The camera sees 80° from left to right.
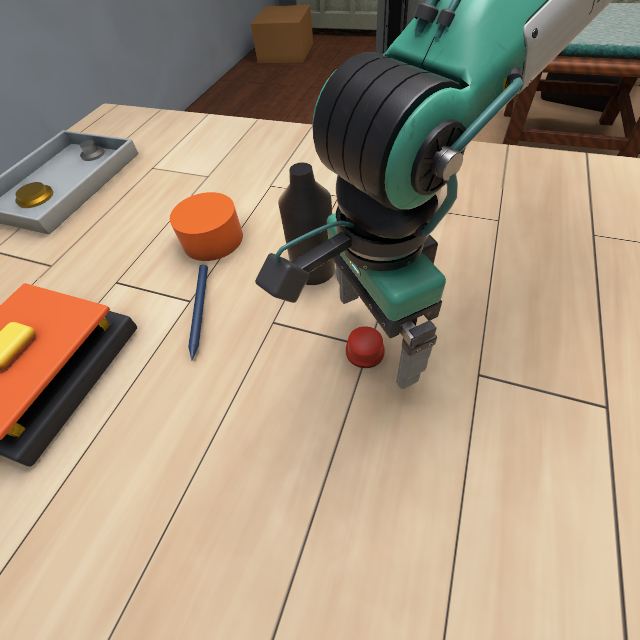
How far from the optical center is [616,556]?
11.79 inches

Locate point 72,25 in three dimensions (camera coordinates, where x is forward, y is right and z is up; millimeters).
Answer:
(1735, -1135, 1350)

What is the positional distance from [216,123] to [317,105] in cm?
66.0

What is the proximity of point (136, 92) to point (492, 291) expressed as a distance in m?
2.44

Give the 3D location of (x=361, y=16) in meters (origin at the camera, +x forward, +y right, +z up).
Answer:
(2.947, 0.323, 2.365)

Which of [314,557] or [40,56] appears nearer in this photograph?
[314,557]

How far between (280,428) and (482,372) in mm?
220

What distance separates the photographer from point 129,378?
0.43 meters

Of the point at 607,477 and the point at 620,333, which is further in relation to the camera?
the point at 620,333

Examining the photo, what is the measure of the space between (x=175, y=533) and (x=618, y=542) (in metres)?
0.37

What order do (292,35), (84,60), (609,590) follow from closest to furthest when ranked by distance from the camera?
(609,590), (84,60), (292,35)

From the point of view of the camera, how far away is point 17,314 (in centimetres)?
42.8

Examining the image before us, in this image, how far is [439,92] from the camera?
0.608 ft

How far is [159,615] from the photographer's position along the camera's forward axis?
0.30 metres

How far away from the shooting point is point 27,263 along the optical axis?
563mm

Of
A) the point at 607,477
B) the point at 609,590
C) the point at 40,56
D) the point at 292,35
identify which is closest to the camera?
the point at 609,590

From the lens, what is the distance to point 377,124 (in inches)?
7.57

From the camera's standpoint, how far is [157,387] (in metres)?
0.42

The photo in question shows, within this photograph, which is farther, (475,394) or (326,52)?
(326,52)

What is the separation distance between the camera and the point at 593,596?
286 millimetres

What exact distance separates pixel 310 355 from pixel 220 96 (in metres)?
2.77

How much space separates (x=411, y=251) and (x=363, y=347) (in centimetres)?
15.8

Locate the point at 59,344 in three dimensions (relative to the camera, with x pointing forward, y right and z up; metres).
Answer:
(0.398, -0.274, -0.026)
